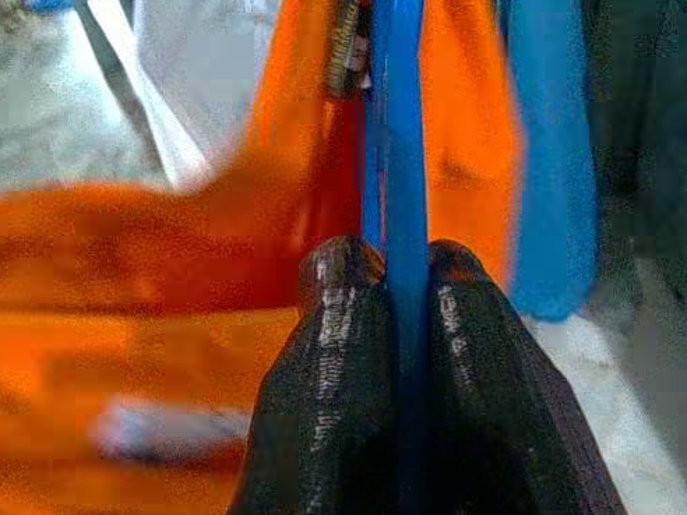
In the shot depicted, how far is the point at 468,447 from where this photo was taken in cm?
6.2

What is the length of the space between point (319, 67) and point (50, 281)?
0.092m

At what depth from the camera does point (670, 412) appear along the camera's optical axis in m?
0.818

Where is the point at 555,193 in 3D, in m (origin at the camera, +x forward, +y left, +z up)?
(0.693, -0.262, 0.079)

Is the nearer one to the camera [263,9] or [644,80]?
[263,9]

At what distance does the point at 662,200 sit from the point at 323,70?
784 mm

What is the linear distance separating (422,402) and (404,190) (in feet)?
0.099

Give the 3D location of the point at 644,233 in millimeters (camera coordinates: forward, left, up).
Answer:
(923, -497, 39)

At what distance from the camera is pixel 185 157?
0.597 metres

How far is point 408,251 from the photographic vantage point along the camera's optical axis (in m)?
0.079

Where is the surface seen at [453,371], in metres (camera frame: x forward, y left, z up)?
(0.065, -0.013, -0.013)

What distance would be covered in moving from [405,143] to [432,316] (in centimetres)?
2.7

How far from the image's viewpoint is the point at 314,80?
15.5 centimetres

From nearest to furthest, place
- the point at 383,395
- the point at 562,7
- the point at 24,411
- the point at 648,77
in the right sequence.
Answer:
the point at 383,395 < the point at 24,411 < the point at 562,7 < the point at 648,77

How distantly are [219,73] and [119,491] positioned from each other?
52.8cm

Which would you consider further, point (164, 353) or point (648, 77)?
point (648, 77)

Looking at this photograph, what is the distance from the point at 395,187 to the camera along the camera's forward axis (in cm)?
8.3

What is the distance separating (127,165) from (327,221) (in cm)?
141.8

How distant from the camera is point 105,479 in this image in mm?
158

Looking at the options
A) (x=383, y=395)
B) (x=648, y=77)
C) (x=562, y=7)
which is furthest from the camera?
(x=648, y=77)

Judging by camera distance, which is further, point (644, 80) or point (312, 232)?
point (644, 80)

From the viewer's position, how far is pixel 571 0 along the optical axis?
23.98 inches

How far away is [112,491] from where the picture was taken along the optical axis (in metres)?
0.157
